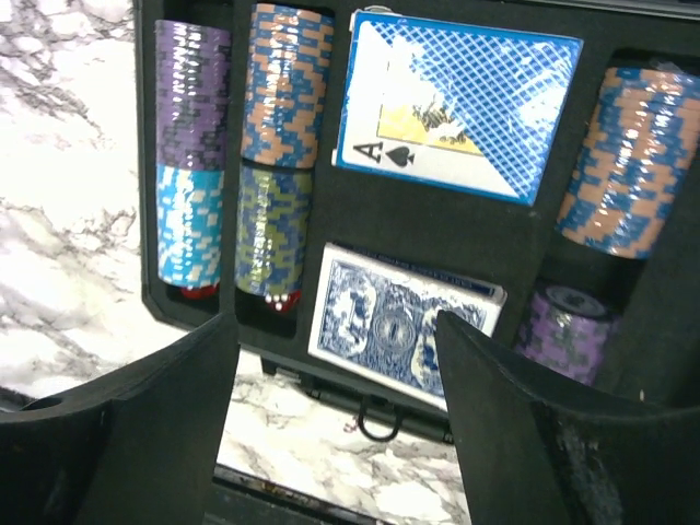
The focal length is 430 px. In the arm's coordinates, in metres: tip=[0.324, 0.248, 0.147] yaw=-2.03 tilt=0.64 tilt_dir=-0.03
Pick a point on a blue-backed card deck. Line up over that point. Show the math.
Blue-backed card deck: at (375, 312)
Spot straight below the gripper: (383, 266)
Gap right in the picture: about -0.005 m
Gap up in the picture: about -0.025 m
Picture right, in the arm's axes = (cos(yaw), sin(yaw)) = (cos(-2.03), sin(-2.03)) = (-0.443, -0.896)
Picture up, in the arm's axes = (-sin(yaw), cos(yaw)) = (0.896, -0.443)
Move = gap right * picture right + gap up * picture up = -0.005 * (-0.443, -0.896) + (-0.025) * (0.896, -0.443) = (-0.020, 0.016) m
New position = tip + move = (0.324, 0.248) + (-0.020, 0.016) = (0.304, 0.264) m
Distance to move = sqrt((-0.020)^2 + 0.016^2) = 0.026 m
Lined up before the move (within 0.02 m)? 0.026 >= 0.02, so no
